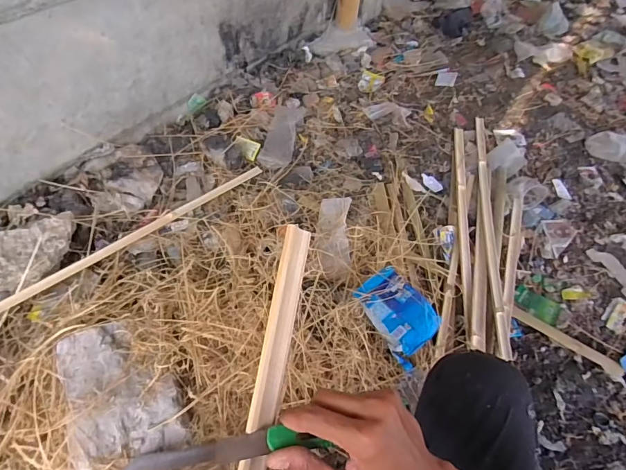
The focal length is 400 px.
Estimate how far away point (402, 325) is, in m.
0.905
